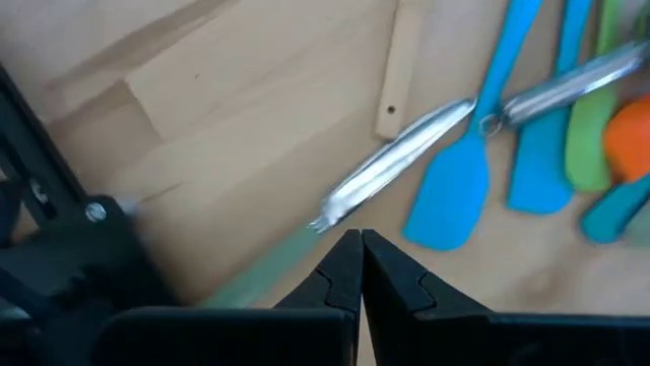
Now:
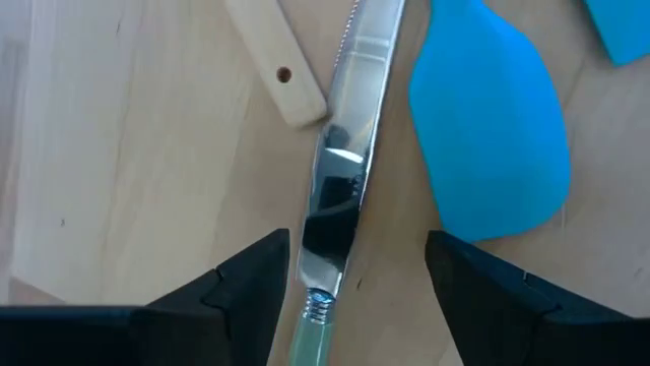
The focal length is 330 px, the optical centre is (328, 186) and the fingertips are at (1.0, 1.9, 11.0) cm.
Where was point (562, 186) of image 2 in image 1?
[461, 240]
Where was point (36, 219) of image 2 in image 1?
[180, 62]
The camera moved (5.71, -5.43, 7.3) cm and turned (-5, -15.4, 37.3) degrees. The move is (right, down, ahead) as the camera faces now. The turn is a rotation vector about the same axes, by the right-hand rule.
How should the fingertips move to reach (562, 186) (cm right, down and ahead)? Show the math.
In image 1: (461, 240)
Lens distortion: small
Without the rotation = (461, 240) rotated by (5, 15.4, -37.3) degrees = (571, 81)
Disparity in y = 81 - 186 = -105 px
Pixels from centre = 81 - 186 = -105 px
Depth = (focal length · move down - pixels from centre · move ahead) / disparity = (330 · (-5.43) - (-105) · 7.3) / (-105) = (-1791.9 - (-766.5)) / (-105) = -1025.4 / (-105) = 9.8 cm
Right of the camera = (x - centre x) · depth / focal length = (562 - 328) · 9.8 / 330 = 6.9 cm
Down from the camera = (y - centre y) · depth / focal length = (186 - 186) · 9.8 / 330 = 0.0 cm
From the fingertips = (right, down, depth) - fingertips = (6.9, 0.0, 9.8) - (1.0, 1.9, 11.0) = (5.9, -1.9, -1.2) cm
Between the fingers? no
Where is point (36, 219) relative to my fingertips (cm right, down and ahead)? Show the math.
In image 1: (180, 62)
Lens distortion: small
Without the rotation = (180, 62) rotated by (5, 15.4, -37.3) degrees = (221, 126)
Disparity in x = 221 - 36 = 185 px
Pixels from centre = 221 - 328 = -107 px
Depth = (focal length · move right - pixels from centre · move ahead) / disparity = (330 · 5.71 - (-107) · 7.3) / 185 = (1884.3 - (-781.1)) / 185 = 2665.4 / 185 = 14.4 cm
Right of the camera ≈ -12.9 cm
Down from the camera ≈ 1.4 cm
From the fingertips = (right, down, depth) - fingertips = (-12.9, 1.4, 14.4) - (1.0, 1.9, 11.0) = (-13.9, -0.5, 3.4) cm
Between the fingers? no
